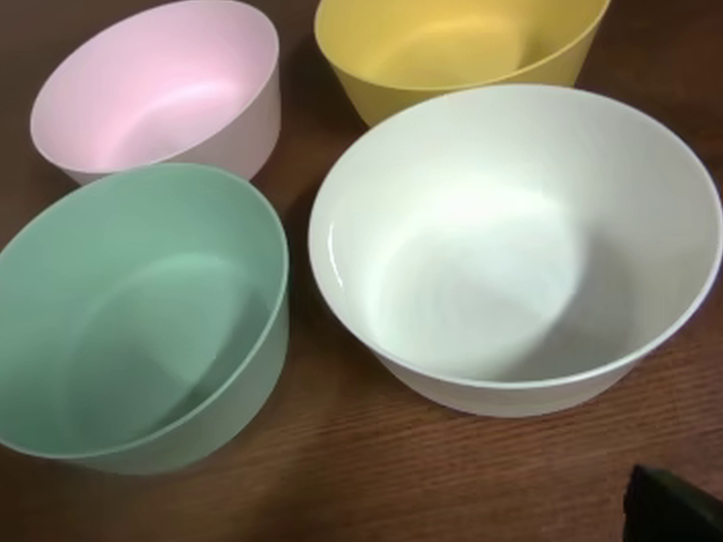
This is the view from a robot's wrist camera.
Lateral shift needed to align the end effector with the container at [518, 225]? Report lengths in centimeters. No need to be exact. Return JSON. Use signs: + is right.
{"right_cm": 9}
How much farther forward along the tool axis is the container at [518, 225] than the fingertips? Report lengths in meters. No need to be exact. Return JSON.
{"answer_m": 0.16}
